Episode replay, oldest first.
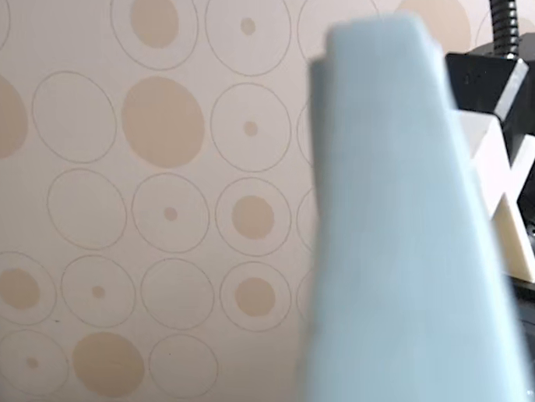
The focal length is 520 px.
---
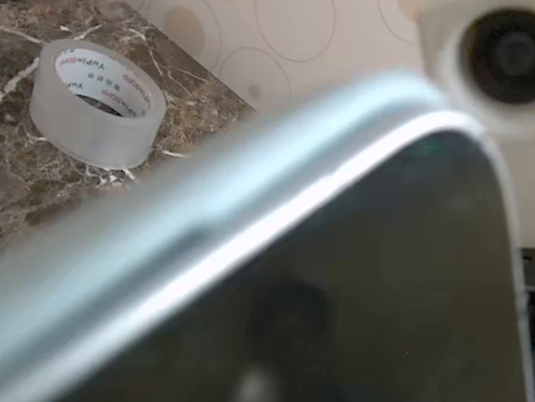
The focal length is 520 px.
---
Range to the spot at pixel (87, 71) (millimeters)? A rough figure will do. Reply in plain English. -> The spot at pixel (87, 71) is at a depth of 526 millimetres.
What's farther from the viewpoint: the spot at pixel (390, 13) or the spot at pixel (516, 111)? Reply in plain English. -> Of the spot at pixel (390, 13) and the spot at pixel (516, 111), the more remote from the camera is the spot at pixel (390, 13).
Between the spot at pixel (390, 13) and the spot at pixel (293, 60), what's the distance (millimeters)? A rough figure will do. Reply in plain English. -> The actual distance between the spot at pixel (390, 13) and the spot at pixel (293, 60) is close to 138 millimetres.
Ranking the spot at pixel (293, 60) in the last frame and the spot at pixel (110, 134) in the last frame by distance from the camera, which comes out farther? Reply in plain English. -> Checking the spot at pixel (293, 60) in the last frame against the spot at pixel (110, 134) in the last frame, the farther from the camera turns out to be the spot at pixel (293, 60) in the last frame.
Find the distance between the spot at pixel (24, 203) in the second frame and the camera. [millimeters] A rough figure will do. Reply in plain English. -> Looking through the camera, the spot at pixel (24, 203) in the second frame is about 425 millimetres away.
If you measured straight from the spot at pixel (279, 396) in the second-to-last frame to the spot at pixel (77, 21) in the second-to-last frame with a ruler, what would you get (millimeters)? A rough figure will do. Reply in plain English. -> The 3D distance between the spot at pixel (279, 396) in the second-to-last frame and the spot at pixel (77, 21) in the second-to-last frame comes to 539 millimetres.
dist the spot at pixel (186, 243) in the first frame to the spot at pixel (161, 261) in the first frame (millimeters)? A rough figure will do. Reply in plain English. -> The spot at pixel (186, 243) in the first frame and the spot at pixel (161, 261) in the first frame are 46 millimetres apart.
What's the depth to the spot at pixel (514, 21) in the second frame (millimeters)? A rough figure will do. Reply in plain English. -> In camera coordinates, the spot at pixel (514, 21) in the second frame has a depth of 92 millimetres.
